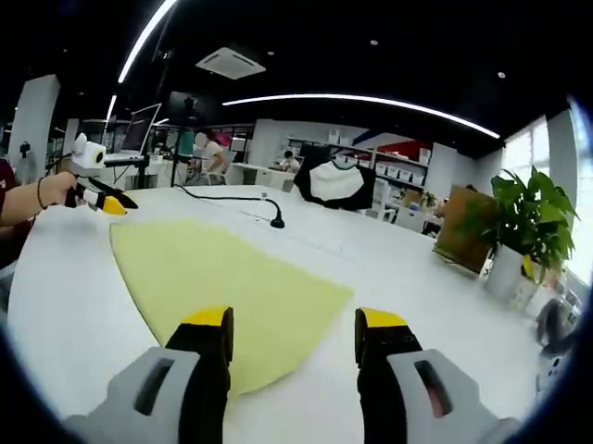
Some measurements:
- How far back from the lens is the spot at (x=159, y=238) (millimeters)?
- Roughly 282 millimeters from the viewpoint.
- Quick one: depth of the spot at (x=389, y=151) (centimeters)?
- 445.1 centimeters, roughly.
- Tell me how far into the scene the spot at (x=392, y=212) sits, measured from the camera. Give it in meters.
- 2.295 meters or so.
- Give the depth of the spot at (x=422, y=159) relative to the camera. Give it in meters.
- The camera is 3.848 meters from the spot at (x=422, y=159).
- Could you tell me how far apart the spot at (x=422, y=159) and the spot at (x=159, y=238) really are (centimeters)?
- roughly 514.0 centimeters
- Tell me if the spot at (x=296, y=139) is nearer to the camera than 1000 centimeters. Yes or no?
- Yes.
